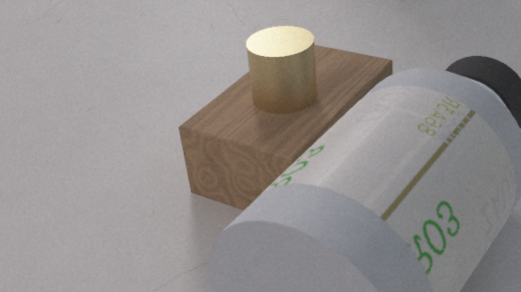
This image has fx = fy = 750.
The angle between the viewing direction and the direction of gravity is 57 degrees.
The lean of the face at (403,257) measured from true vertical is 43 degrees.
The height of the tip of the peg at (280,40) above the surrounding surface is 2.1 cm.
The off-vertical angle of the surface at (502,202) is 9 degrees.
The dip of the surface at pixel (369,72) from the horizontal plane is 1 degree.
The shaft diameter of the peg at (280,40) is 2.2 cm.
